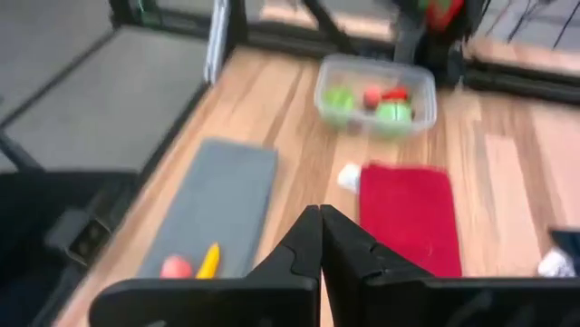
> What depth would a depth sensor at the camera report for the surface at x=461, y=105?
About 0.49 m.
> What depth would a depth sensor at the camera report for the surface at x=414, y=98?
About 0.46 m.
> What depth would a depth sensor at the camera report for the surface at x=316, y=36?
About 0.57 m.
> What depth would a depth sensor at the camera report for the surface at x=180, y=88?
About 1.74 m.
> What depth would a depth sensor at the camera report for the surface at x=412, y=183?
About 0.38 m.
